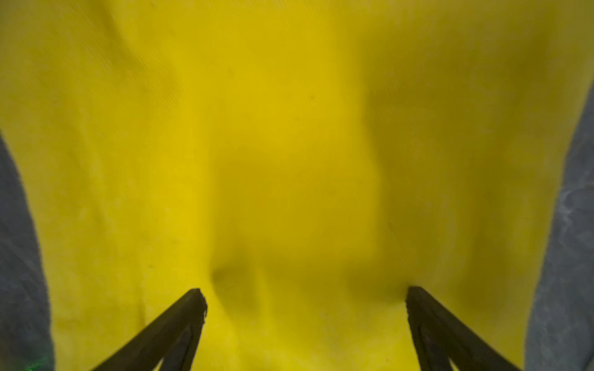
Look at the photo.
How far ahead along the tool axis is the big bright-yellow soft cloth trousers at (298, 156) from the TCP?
The fingertips would come level with the big bright-yellow soft cloth trousers at (298, 156) after a forward move of 1.0 in.
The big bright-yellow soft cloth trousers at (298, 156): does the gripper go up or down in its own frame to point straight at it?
To aim directly at the big bright-yellow soft cloth trousers at (298, 156), the end effector must shift, in its own frame, up.
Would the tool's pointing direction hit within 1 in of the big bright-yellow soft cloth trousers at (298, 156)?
No.
